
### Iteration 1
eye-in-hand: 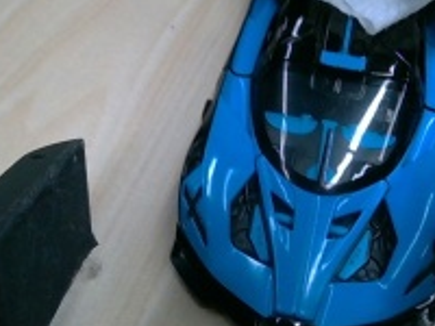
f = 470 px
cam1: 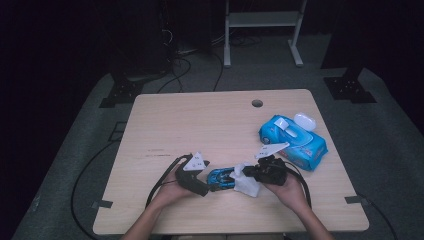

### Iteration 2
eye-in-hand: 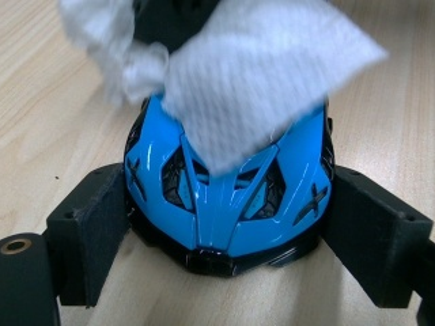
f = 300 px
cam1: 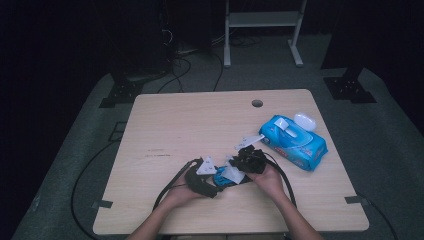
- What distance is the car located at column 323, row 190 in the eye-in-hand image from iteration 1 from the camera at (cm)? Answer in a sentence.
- The distance between the lens and the car located at column 323, row 190 in the eye-in-hand image from iteration 1 is 11.4 cm.
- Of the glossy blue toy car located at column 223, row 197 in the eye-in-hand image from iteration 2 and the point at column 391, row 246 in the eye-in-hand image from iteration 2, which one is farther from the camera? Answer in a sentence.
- Depth comparison of the point at column 391, row 246 in the eye-in-hand image from iteration 2 and the glossy blue toy car located at column 223, row 197 in the eye-in-hand image from iteration 2: the farther is the glossy blue toy car located at column 223, row 197 in the eye-in-hand image from iteration 2.
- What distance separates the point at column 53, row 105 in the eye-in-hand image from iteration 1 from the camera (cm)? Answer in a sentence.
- Along the camera's viewing axis, the point at column 53, row 105 in the eye-in-hand image from iteration 1 is 15.8 cm out.
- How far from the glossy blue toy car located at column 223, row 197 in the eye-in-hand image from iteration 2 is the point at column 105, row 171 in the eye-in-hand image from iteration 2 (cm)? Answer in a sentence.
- The segment joining the point at column 105, row 171 in the eye-in-hand image from iteration 2 and the glossy blue toy car located at column 223, row 197 in the eye-in-hand image from iteration 2 has a length of 3.6 cm.
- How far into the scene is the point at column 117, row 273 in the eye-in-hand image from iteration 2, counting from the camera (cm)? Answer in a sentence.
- Looking through the camera, the point at column 117, row 273 in the eye-in-hand image from iteration 2 is about 9.8 cm away.
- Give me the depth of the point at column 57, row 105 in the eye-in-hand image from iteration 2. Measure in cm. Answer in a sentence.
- The camera sees the point at column 57, row 105 in the eye-in-hand image from iteration 2 at a depth of 13.5 cm.
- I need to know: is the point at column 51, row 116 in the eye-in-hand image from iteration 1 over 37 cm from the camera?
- no
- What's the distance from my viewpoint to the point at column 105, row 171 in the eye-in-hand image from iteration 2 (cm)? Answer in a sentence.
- The point at column 105, row 171 in the eye-in-hand image from iteration 2 is at a depth of 8.3 cm.
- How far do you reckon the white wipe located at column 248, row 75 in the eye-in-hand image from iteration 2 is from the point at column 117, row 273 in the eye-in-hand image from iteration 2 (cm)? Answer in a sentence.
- The actual distance between the white wipe located at column 248, row 75 in the eye-in-hand image from iteration 2 and the point at column 117, row 273 in the eye-in-hand image from iteration 2 is close to 7.7 cm.
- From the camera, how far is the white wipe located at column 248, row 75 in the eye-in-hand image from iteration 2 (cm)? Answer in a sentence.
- Measured from the camera, the white wipe located at column 248, row 75 in the eye-in-hand image from iteration 2 is 8.8 cm away.
